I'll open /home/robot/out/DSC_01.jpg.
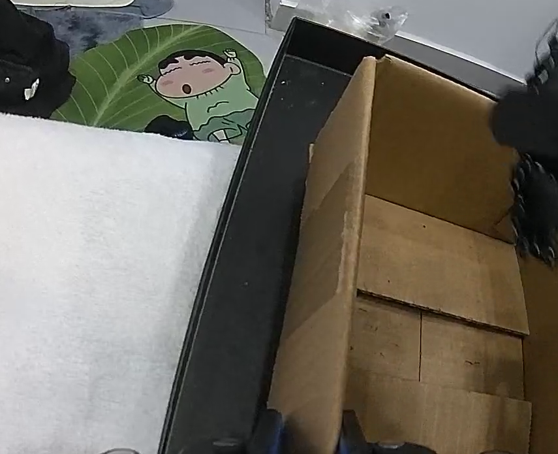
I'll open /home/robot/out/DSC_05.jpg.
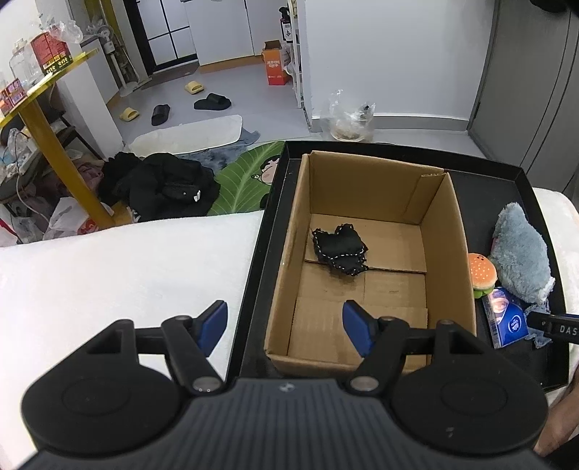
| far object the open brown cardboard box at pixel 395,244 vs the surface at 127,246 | surface at 127,246 |
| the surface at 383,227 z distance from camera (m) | 0.302 |
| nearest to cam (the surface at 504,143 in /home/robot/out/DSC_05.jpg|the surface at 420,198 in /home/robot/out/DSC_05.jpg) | surface at 420,198 in /home/robot/out/DSC_05.jpg |
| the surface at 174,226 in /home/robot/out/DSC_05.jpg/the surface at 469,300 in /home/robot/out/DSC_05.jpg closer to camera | surface at 469,300 in /home/robot/out/DSC_05.jpg |
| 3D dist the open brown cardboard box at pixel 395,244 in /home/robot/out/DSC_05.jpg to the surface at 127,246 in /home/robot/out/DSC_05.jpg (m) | 0.352 |
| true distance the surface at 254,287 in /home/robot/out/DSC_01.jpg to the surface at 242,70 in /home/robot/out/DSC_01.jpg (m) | 0.873 |
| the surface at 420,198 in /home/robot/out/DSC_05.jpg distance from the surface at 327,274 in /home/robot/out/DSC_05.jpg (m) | 0.132 |
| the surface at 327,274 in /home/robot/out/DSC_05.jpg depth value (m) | 0.279 |
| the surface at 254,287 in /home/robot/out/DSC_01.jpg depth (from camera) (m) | 0.236 |
